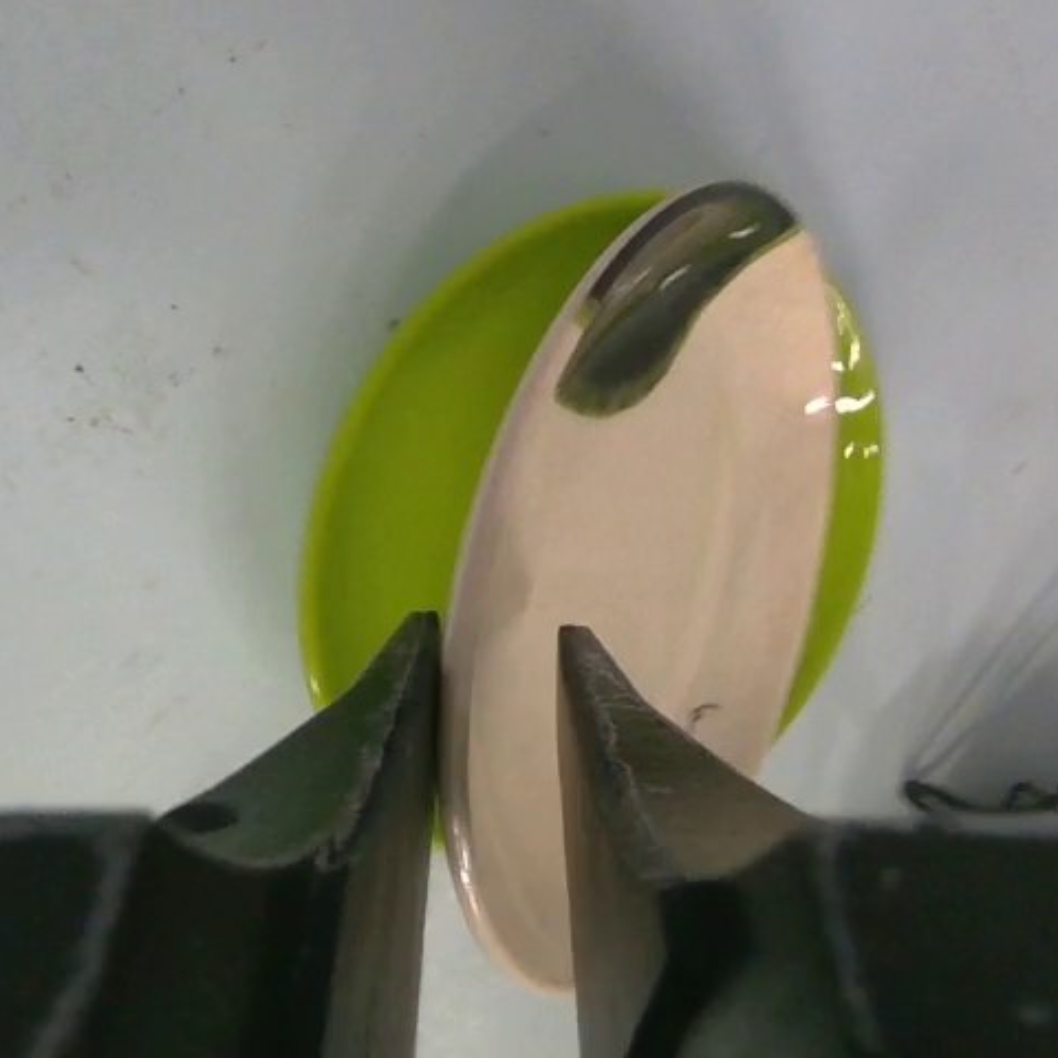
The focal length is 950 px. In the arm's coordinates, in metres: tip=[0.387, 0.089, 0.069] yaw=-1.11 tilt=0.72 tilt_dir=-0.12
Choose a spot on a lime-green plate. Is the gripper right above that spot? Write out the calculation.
Lime-green plate: at (413, 441)
Going straight down, the gripper lands at: (482, 629)
Offset right in the picture: about 0.007 m (measured parallel to the ground, though from here the point appears left of the landing spot)
Offset up in the picture: about 0.021 m
Picture right, in the arm's axes = (cos(yaw), sin(yaw)) = (cos(-1.11), sin(-1.11)) = (0.445, -0.896)
Picture up, in the arm's axes = (-sin(yaw), cos(yaw)) = (0.896, 0.445)
Move = offset right * picture right + offset up * picture up = 0.007 * (0.445, -0.896) + 0.021 * (0.896, 0.445) = (0.022, 0.003) m
Target = tip + move = (0.387, 0.089) + (0.022, 0.003) = (0.409, 0.092) m
Length of the move = sqrt(0.022^2 + 0.003^2) = 0.022 m
Lined up (within 0.02 m)? 0.022 >= 0.02, so no
